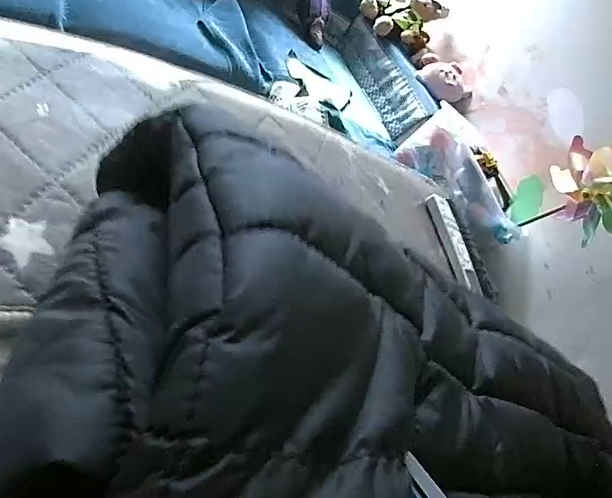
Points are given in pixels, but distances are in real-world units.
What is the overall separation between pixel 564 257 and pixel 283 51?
3.694 ft

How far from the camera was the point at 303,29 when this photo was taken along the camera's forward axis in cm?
167.8

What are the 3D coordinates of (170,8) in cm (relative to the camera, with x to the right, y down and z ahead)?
(-31.6, -65.4, 112.9)

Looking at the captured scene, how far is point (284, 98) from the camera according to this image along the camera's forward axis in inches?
48.36

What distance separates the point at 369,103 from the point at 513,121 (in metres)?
0.568

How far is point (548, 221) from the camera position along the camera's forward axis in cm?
142.3

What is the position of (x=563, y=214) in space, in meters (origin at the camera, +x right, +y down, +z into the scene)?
(0.801, -0.131, 1.314)

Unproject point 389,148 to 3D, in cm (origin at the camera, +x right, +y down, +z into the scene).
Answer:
(29.9, -34.7, 161.6)

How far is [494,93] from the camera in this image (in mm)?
1751

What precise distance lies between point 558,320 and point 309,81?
109.7 centimetres

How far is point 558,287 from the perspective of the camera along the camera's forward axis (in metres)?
1.464

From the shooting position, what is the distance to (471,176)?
1.409 metres

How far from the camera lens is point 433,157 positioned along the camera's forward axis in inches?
60.03

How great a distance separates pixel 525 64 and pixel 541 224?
2.251 ft

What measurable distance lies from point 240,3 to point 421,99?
0.709m

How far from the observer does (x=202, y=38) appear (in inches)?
45.15

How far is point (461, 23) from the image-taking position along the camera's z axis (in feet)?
6.146

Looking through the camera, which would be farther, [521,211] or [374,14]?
[374,14]

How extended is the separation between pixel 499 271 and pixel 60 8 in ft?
5.018
